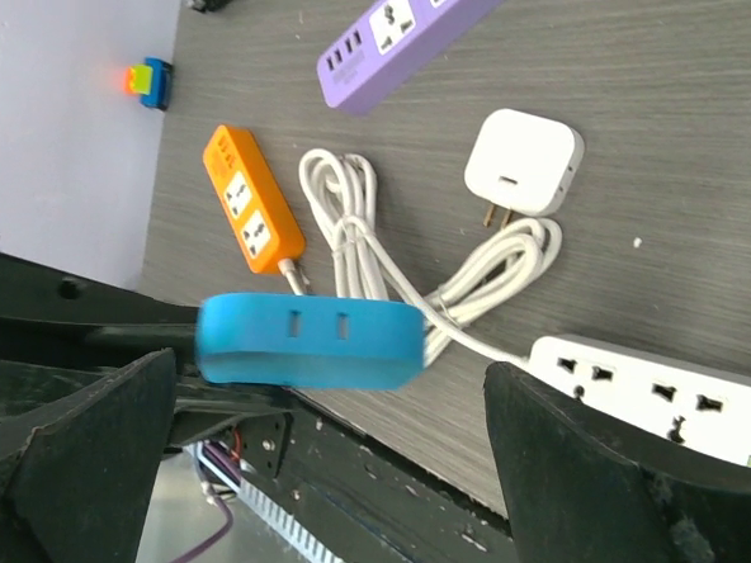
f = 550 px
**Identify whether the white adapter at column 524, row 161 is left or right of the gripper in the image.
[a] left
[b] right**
b

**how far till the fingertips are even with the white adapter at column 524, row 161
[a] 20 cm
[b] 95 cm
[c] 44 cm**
a

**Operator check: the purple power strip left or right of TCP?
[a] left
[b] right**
b

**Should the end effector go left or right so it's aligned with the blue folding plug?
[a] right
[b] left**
b

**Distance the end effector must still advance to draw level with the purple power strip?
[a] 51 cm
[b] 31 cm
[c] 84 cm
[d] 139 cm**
b

